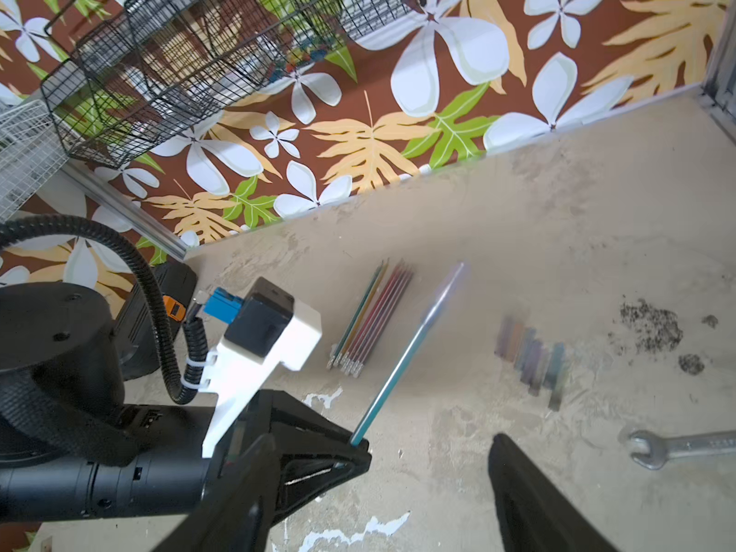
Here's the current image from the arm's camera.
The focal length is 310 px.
The z-distance from the camera to pixel column 404, row 126 is 22.6 inches.
The vector from pixel column 614, row 135 to the steel wrench near column 725, row 441 has a length of 15.6 inches.
Between pixel column 505, row 350 and pixel column 262, row 326, the distance is 11.7 inches.
From the look of it, the steel wrench near column 725, row 441 is 9.6 inches from the camera.
